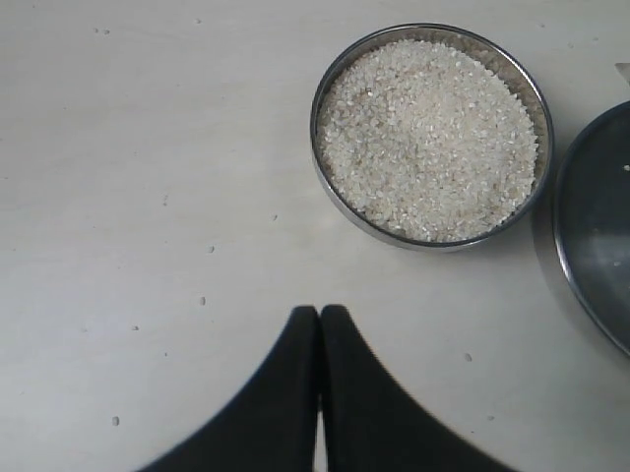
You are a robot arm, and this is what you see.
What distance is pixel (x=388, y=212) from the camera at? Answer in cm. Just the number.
26.4
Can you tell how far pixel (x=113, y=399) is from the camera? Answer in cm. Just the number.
28.9
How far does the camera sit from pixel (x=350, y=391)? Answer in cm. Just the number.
7.8
